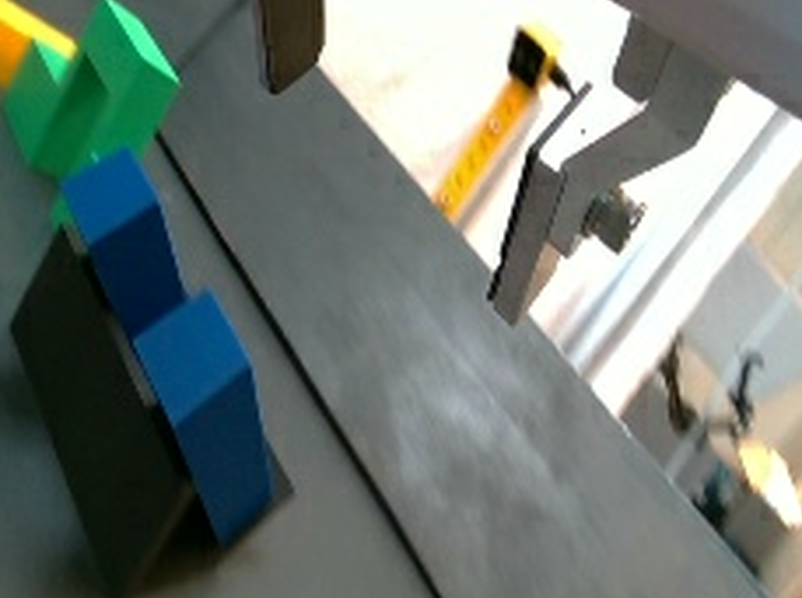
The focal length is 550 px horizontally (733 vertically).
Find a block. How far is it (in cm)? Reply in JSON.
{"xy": [197, 368], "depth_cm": 18.6}
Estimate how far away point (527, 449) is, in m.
0.440
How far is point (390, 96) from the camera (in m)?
0.685
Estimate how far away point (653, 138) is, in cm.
8.9
